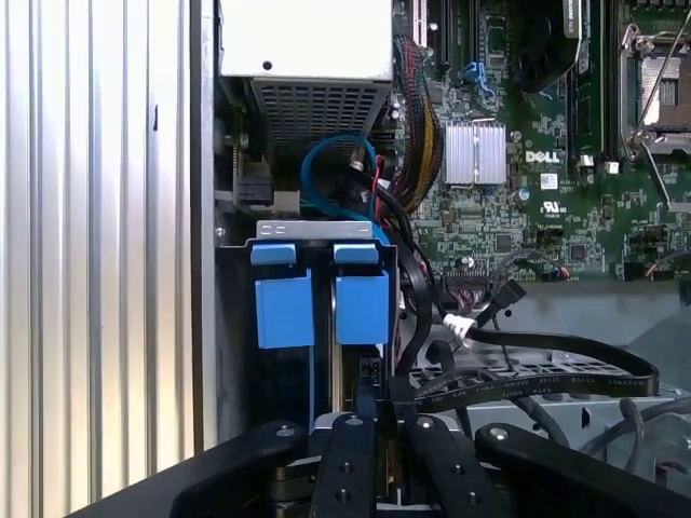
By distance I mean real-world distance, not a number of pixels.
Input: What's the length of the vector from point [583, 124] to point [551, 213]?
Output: 6.4 cm
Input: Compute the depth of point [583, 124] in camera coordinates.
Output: 29.6 cm
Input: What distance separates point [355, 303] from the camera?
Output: 16.3 cm
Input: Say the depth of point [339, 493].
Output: 8.1 cm
